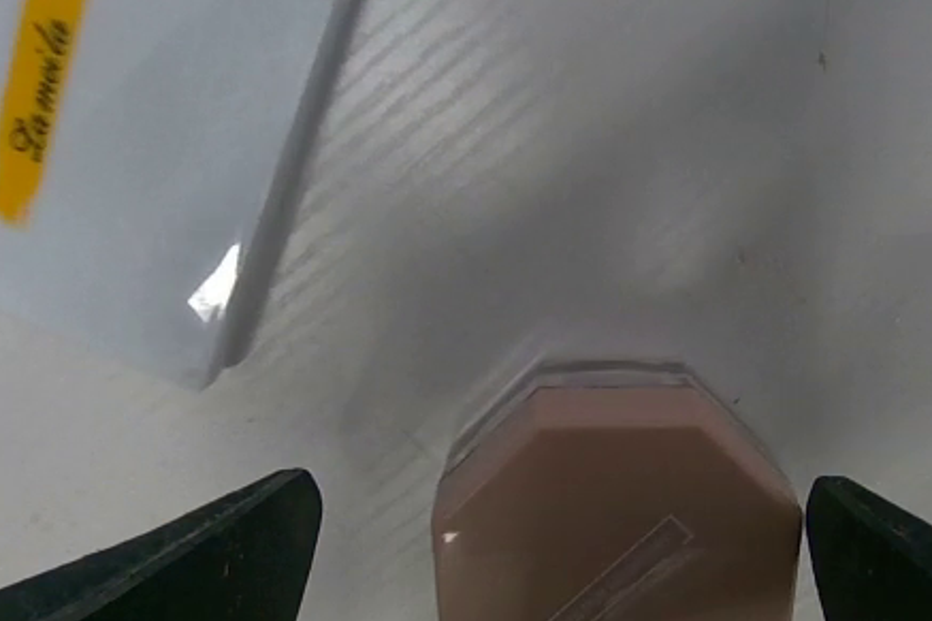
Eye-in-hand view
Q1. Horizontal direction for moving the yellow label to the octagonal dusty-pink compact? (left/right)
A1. right

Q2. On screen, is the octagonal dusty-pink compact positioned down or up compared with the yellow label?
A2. down

